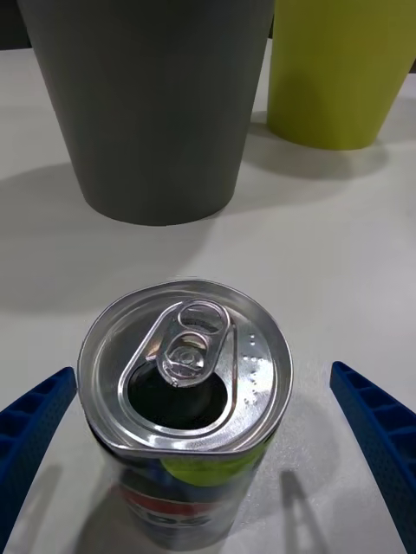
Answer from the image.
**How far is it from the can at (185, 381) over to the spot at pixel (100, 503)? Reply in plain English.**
roughly 10.8 cm

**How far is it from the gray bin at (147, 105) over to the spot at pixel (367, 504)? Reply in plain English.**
roughly 25.6 cm

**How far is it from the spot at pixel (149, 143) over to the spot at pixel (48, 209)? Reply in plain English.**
roughly 12.6 cm

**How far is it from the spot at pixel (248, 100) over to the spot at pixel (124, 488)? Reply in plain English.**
roughly 26.6 cm

